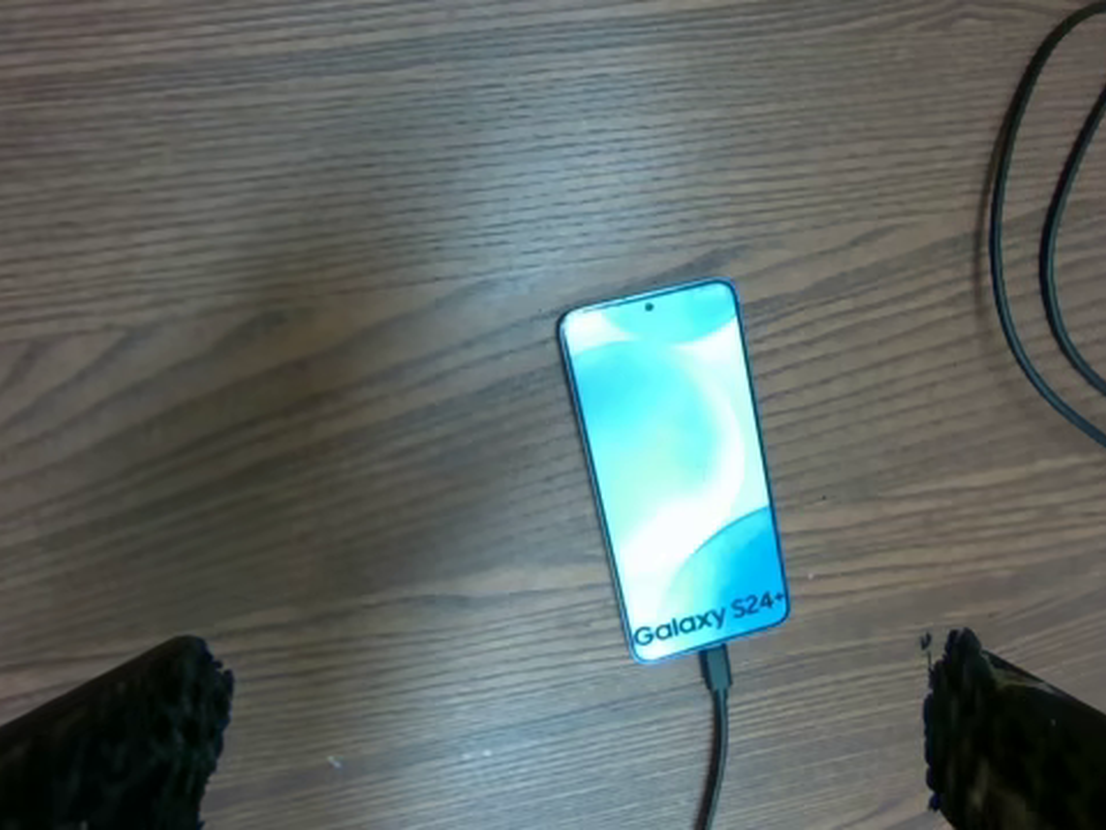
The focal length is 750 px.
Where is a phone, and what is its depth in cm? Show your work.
Position in the image: (653, 344)
Edge pixels: (643, 296), (720, 642)
Size in pixels = √((720 − 643)² + (642 − 296)²) = 354 px
Physical size ≈ 15.6 cm
Depth = focal length × physical size / size in pixels = 750 × 15.6 / 354 = 33.1 cm
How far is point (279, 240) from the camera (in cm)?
28.2
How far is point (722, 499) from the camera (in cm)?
32.2
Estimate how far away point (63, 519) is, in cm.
28.4
